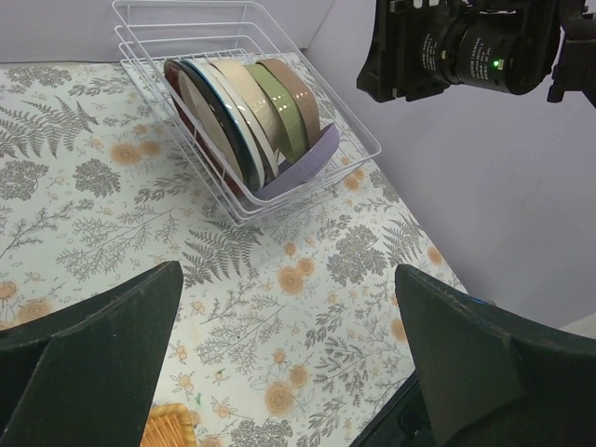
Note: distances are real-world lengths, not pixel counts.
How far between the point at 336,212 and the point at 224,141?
1.031 feet

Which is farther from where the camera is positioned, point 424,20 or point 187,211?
point 187,211

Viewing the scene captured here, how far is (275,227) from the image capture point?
24.04 inches

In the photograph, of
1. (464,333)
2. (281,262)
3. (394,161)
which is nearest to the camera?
(464,333)

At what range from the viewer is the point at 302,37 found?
0.879 metres

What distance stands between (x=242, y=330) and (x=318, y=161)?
10.08 inches

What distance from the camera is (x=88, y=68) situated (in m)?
0.582

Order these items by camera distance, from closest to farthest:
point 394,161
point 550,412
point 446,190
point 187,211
point 550,412 < point 187,211 < point 446,190 < point 394,161

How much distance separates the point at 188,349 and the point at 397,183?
604mm

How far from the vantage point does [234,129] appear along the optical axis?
425mm

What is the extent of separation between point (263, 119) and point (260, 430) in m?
0.393

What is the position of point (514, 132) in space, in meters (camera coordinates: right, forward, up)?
(0.401, 0.647, 0.168)

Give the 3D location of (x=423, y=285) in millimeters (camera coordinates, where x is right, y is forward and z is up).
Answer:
(43, 120, -19)

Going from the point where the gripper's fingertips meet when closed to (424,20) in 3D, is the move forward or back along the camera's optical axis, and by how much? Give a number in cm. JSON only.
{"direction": "forward", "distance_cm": 18.4}

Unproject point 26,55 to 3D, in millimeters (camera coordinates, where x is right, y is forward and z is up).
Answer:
(-390, 533, 253)

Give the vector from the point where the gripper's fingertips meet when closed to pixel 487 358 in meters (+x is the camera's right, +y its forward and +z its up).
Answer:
(0.045, -0.069, -0.011)

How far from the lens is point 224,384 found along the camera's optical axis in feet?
1.501

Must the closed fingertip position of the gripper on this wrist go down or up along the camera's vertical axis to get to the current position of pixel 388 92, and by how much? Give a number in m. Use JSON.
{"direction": "up", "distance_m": 0.159}

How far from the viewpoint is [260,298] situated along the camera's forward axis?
1.760 feet

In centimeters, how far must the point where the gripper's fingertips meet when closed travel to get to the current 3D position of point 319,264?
47.4

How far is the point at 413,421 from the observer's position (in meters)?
0.551

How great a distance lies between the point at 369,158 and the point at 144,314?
0.765 m

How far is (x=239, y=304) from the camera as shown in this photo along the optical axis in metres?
0.517

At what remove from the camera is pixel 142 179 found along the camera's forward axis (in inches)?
21.13

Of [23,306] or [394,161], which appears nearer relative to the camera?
[23,306]

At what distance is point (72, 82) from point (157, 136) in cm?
14.8

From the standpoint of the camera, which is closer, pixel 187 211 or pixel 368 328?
pixel 187 211
